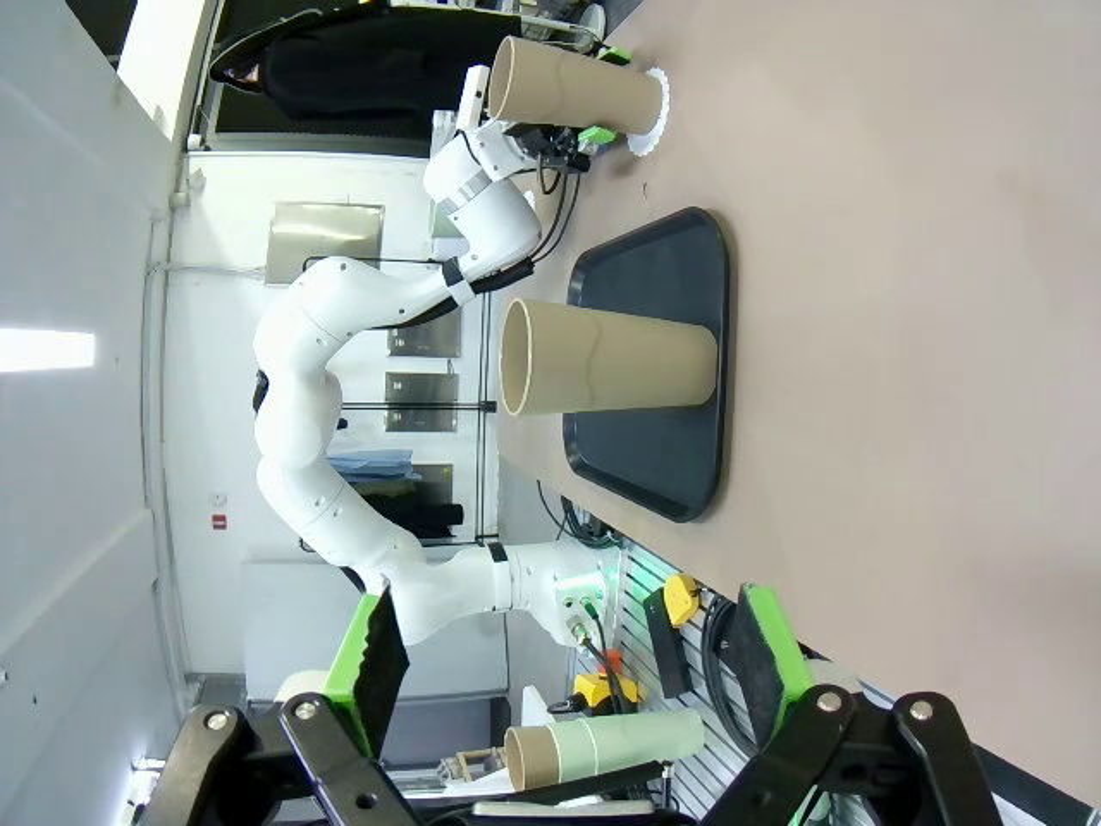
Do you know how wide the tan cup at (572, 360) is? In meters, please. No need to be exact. 0.07 m
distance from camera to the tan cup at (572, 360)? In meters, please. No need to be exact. 0.43 m
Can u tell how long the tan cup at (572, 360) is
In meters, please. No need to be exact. 0.17 m
